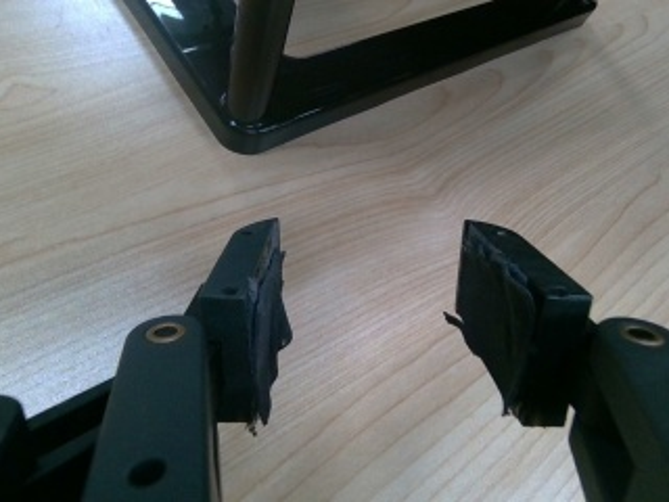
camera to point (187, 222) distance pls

Around 6.3in.

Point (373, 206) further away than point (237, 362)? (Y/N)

Y

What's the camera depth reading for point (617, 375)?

2.4in from the camera.

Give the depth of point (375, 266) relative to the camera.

Estimated at 6.9in.

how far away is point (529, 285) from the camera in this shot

3.0in from the camera.

